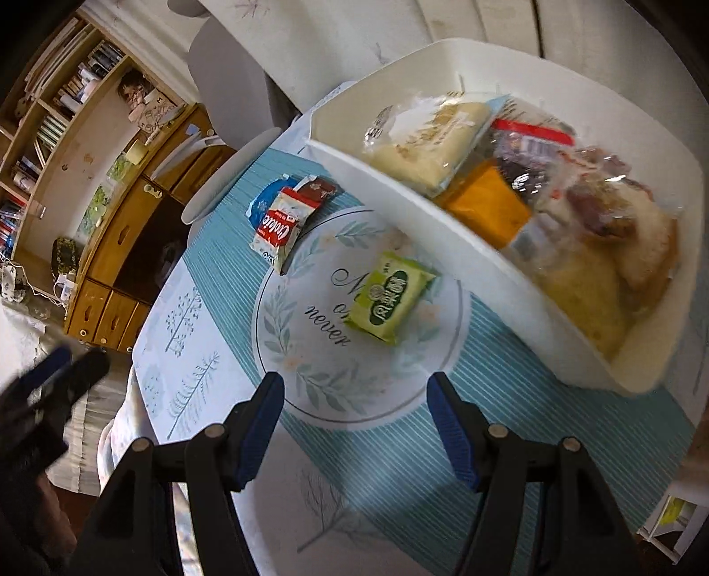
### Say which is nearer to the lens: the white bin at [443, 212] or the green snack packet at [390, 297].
I'd say the white bin.

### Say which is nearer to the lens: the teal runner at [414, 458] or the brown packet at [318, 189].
I'd say the teal runner.

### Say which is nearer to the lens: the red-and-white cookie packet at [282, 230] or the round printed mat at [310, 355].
I'd say the round printed mat.

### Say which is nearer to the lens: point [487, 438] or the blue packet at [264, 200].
I'd say point [487, 438].

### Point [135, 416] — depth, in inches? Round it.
17 inches.

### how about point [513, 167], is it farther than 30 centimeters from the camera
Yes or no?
No.

